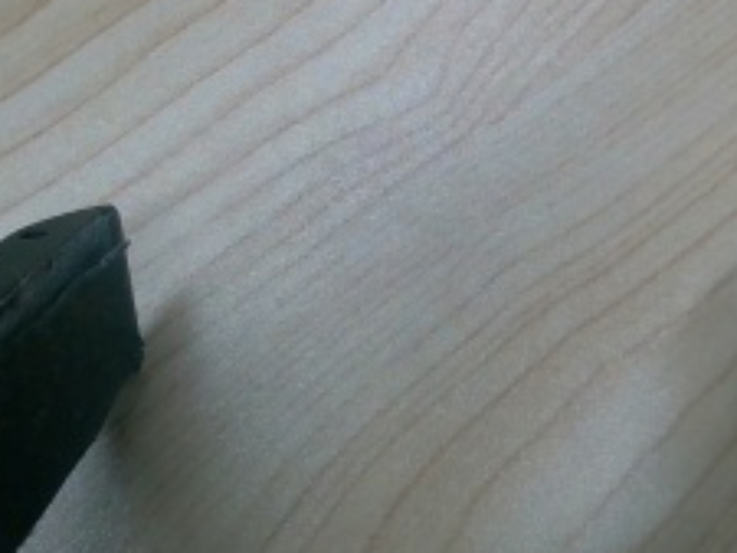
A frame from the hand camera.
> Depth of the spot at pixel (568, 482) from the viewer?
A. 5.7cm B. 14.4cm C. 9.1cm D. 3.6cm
C.
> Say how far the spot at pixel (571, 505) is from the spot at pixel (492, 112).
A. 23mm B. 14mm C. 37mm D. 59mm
D.
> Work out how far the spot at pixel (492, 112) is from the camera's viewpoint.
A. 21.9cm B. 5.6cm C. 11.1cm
C.
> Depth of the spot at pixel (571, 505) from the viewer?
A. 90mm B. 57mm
A.
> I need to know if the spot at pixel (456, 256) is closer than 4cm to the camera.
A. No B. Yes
A.
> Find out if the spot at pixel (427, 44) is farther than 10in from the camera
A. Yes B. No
B.
